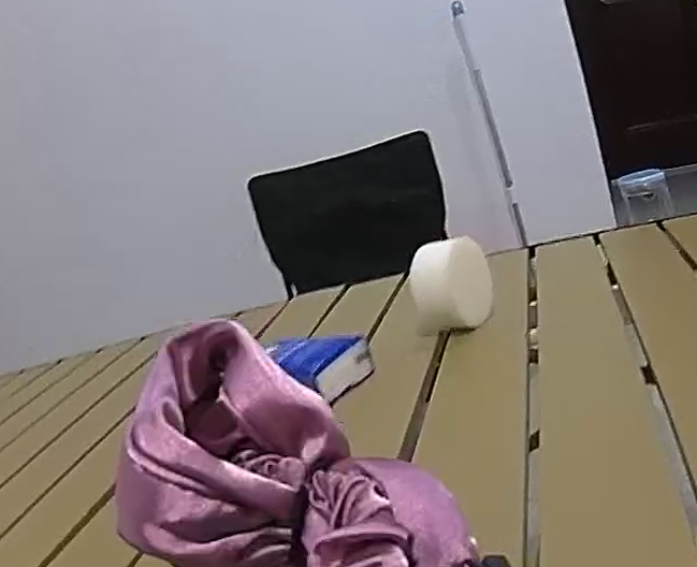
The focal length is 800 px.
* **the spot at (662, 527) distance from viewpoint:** 242mm
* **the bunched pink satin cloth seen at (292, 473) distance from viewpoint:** 146mm
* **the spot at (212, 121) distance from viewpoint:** 1965mm
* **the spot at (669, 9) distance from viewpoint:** 3653mm
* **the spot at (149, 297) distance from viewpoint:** 2133mm
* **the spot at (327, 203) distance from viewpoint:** 1457mm
